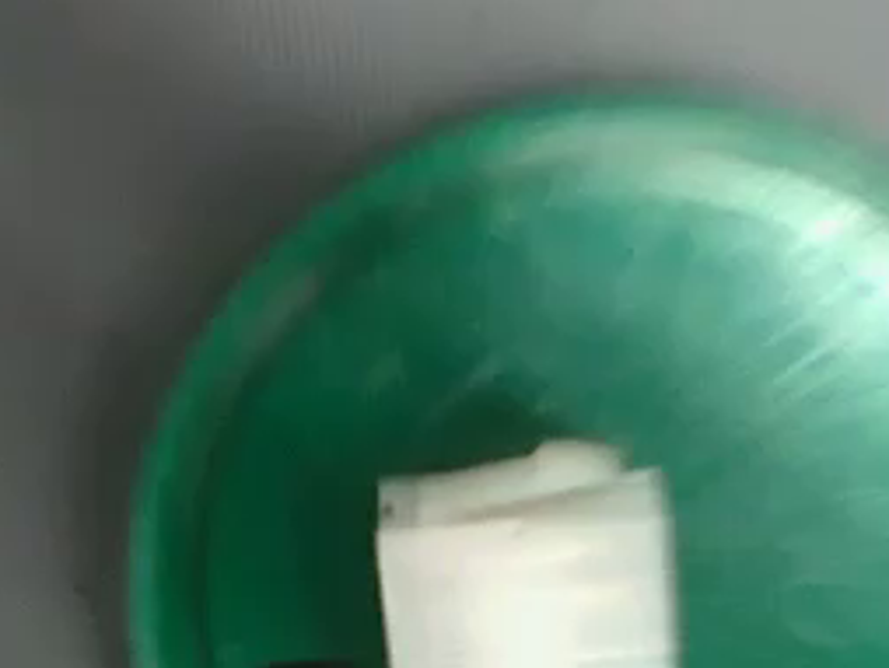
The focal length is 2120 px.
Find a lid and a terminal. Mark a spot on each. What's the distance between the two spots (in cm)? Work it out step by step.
Lid: pixel (862, 382), depth ~ 19.1 cm
Terminal: pixel (530, 620), depth ~ 18.3 cm
Difference across the image ~ 3.6 cm
Depth difference = 19.1 - 18.3 = 0.8 cm
Total distance = sqrt(difference across the image**2 + depth difference**2) = sqrt(3.6**2 + 0.8**2) = 3.7 cm
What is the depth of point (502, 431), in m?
0.19
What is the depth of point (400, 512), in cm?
18.2
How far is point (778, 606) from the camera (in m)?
0.20
